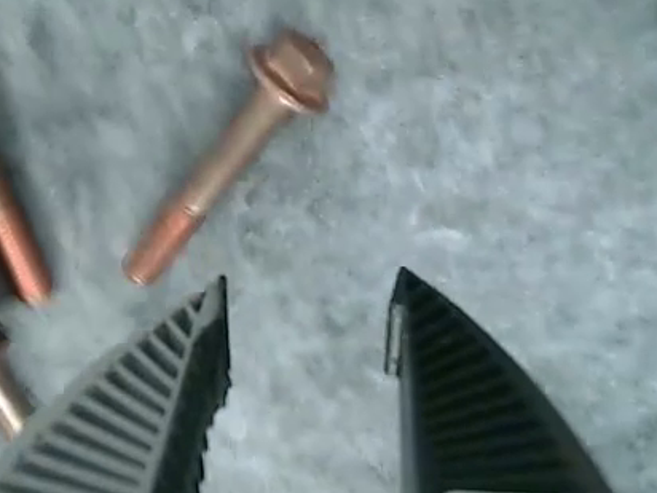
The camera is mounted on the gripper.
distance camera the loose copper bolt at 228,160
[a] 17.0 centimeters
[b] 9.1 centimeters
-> [a] 17.0 centimeters
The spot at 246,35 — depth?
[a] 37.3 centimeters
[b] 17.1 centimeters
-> [b] 17.1 centimeters
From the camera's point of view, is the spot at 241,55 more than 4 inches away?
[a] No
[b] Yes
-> [b] Yes
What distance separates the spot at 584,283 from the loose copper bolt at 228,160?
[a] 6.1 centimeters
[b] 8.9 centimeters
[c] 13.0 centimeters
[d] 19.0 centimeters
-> [b] 8.9 centimeters
